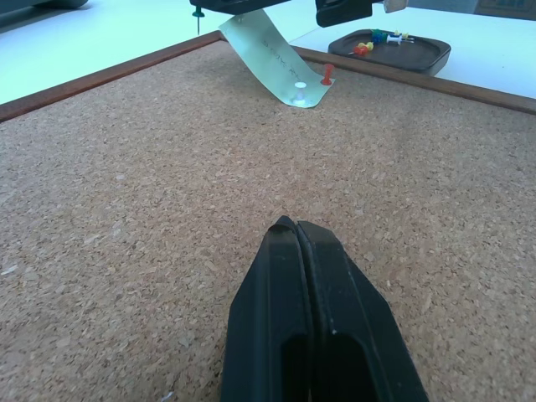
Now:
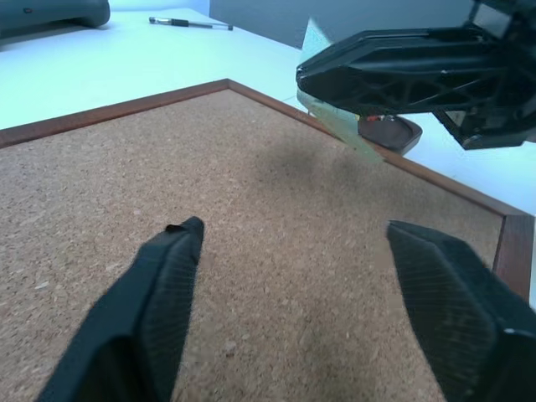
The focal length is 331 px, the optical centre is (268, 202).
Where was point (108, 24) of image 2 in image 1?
[89, 4]
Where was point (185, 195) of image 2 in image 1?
[175, 151]
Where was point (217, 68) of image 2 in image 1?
[208, 25]
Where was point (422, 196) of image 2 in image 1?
[461, 114]
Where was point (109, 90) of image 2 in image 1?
[92, 63]
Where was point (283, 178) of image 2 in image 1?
[289, 118]
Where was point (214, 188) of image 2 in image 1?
[209, 140]
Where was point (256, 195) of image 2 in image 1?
[259, 140]
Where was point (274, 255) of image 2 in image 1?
[285, 201]
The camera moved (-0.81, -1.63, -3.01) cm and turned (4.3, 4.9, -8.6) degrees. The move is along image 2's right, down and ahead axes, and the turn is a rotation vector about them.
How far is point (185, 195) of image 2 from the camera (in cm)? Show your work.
Same point in image 1: (175, 151)
Lens distortion: small
Corrected for the turn = (175, 151) rotated by (-4.3, -4.9, 8.6) degrees = (152, 159)
Parallax in y = 159 - 195 = -36 px
Pixels from centre = 159 - 202 = -43 px
Depth = (focal length * move down - pixels from centre * move ahead) / parallax = (331 * (-1.63) - (-43) * (-3.01)) / (-36) = (-539.53 - 129.43) / (-36) = -668.96 / (-36) = 18.6 cm
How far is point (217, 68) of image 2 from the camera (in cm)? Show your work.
Same point in image 1: (208, 25)
Lens distortion: small
Corrected for the turn = (208, 25) rotated by (-4.3, -4.9, 8.6) degrees = (206, 44)
Parallax in y = 44 - 68 = -24 px
Pixels from centre = 44 - 202 = -158 px
Depth = (focal length * move down - pixels from centre * move ahead) / parallax = (331 * (-1.63) - (-158) * (-3.01)) / (-24) = (-539.53 - 475.58) / (-24) = -1015.11 / (-24) = 42.3 cm
